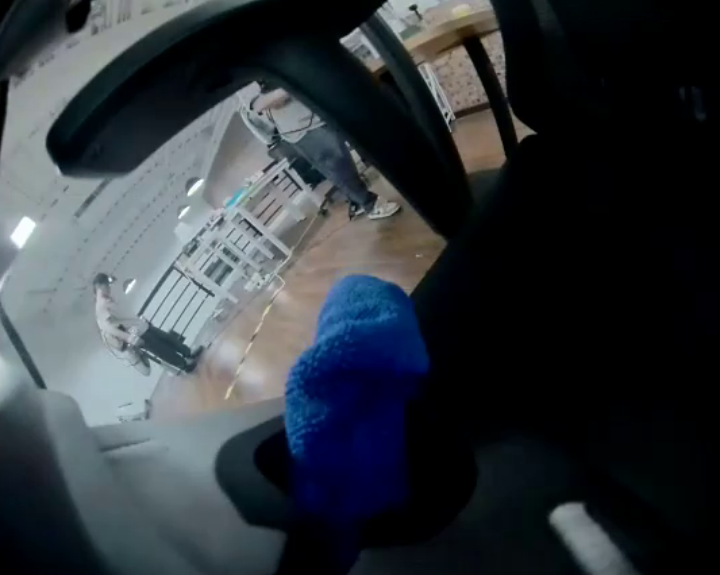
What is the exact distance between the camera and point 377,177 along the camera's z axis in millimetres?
1958

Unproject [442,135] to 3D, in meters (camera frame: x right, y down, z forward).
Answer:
(0.169, -0.309, 0.347)

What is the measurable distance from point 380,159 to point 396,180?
0.026m

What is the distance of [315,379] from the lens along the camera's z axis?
0.064 m

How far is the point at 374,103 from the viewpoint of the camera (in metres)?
0.124

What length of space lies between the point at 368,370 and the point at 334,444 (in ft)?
0.096

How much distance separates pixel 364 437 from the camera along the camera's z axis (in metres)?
0.062

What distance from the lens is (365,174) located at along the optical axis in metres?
2.215

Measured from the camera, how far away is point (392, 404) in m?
0.069

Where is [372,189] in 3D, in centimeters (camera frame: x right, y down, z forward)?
(11.8, -91.9, 181.3)

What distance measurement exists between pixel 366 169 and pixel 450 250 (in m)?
2.591

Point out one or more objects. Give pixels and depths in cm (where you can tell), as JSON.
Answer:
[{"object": "blue cloth", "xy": [355, 392], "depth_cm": 6.5}, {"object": "dark seat", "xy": [619, 284]}]

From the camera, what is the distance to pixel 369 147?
14.9 cm

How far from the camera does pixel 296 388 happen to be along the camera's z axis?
2.57 inches

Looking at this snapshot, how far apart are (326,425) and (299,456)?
0.017 m
